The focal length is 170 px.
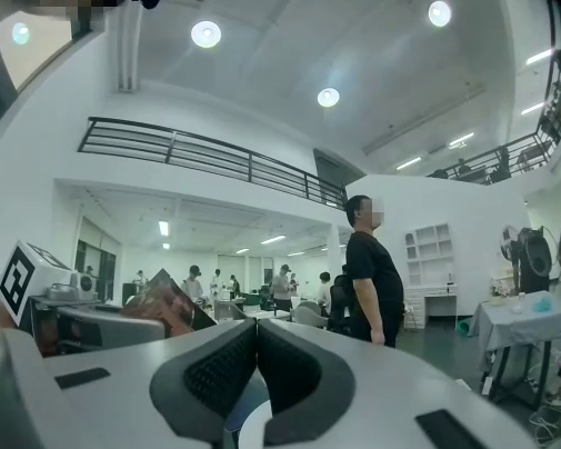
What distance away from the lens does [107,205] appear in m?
2.817

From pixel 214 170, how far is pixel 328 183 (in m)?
3.535

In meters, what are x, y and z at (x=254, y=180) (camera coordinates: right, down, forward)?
(-0.575, -1.022, 3.798)

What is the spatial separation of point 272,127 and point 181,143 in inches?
116.09

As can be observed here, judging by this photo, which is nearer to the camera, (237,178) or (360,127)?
(237,178)

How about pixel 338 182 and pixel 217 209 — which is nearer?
pixel 217 209

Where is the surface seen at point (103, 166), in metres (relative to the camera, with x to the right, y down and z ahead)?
(-2.922, -1.068, 1.850)

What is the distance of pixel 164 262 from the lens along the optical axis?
246.01 inches

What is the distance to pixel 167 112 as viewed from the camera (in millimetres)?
2999

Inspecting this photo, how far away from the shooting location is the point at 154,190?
91.62 inches

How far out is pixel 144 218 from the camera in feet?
11.923

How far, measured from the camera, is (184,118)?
3.226 m

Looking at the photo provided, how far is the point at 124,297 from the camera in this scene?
488.1cm

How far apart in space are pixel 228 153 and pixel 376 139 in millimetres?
6761

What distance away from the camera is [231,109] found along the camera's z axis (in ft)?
13.459

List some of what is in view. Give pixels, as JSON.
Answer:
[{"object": "packet", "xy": [161, 297]}]

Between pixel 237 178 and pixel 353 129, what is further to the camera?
pixel 353 129

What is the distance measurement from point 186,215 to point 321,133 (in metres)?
5.453
